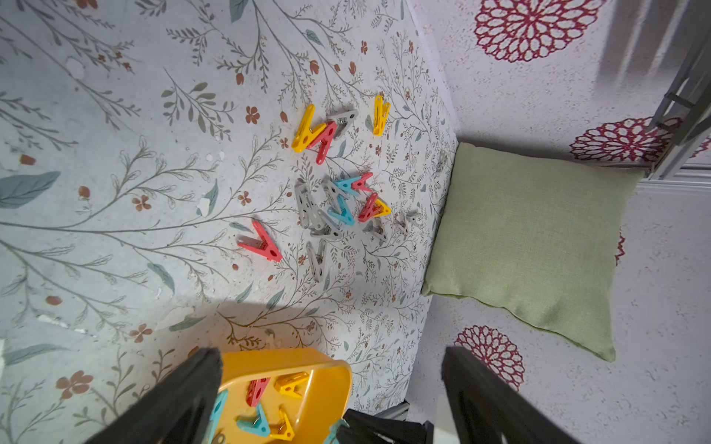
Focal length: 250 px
<question>Looking at the gripper, is the teal-blue clothespin at x=257, y=427 off to its left or its right?</question>
<answer>left</answer>
<question>lateral offset of the grey clothespin at x=314, y=256 from the end effector's fingertips. Answer in inches.</question>
<answer>1.3 inches to the left</answer>
<question>What vertical offset, in the gripper frame, lies between the teal-blue clothespin at x=257, y=427 and the gripper's approach axis in inches?</question>
<answer>10.0 inches down</answer>
<question>Would moving the gripper 6.7 inches in its pointing direction leave it still before the grey clothespin at x=314, y=256? Answer yes or no.</question>
<answer>yes</answer>
<question>what's the forward distance to the teal-blue clothespin at x=257, y=427 from the fingertips along the tool axis
Answer in inches.</question>
<answer>3.8 inches</answer>
